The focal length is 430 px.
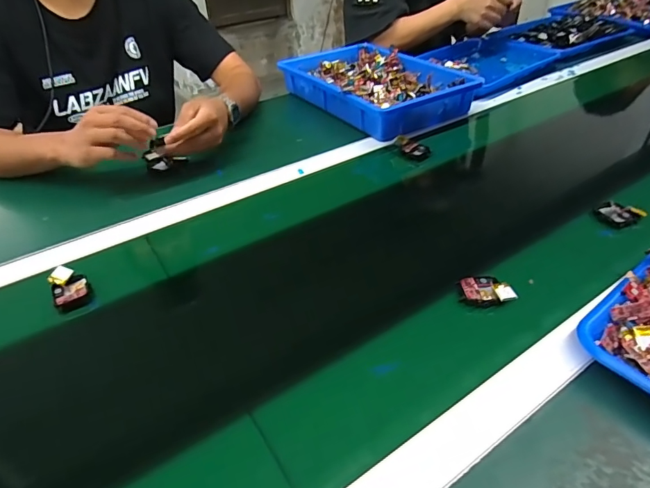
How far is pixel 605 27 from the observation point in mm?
1064

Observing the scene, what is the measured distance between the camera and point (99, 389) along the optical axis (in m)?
0.786

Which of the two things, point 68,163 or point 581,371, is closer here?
point 581,371

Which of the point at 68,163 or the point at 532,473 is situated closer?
the point at 532,473

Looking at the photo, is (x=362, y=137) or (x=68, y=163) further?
(x=362, y=137)

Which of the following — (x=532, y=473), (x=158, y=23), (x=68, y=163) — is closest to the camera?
(x=532, y=473)

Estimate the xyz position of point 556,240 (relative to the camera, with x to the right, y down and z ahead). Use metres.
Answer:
(0.283, -0.005, 0.525)

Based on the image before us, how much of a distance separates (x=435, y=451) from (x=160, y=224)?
430mm

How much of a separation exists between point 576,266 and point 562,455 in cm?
24.2

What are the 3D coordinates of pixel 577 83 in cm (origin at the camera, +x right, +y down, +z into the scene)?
(95.8, -61.0, 163.3)

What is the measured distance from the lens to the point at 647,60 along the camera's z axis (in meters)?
1.379

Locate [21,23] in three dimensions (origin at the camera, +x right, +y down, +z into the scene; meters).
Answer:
(-0.525, -0.380, 0.744)

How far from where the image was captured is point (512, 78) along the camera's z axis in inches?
36.69

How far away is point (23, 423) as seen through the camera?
647mm

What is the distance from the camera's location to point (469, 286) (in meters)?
0.460

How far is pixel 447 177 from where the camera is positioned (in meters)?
1.423

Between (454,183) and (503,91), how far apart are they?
20.28 inches

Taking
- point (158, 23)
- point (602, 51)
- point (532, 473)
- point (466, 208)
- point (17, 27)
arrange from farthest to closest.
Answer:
point (466, 208) → point (602, 51) → point (158, 23) → point (17, 27) → point (532, 473)

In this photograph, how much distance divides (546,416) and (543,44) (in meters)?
1.022

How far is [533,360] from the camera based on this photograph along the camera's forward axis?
43.0 cm

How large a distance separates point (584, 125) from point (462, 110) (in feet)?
3.527

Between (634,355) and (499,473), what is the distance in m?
0.162

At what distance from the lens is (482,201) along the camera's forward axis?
1.422 meters
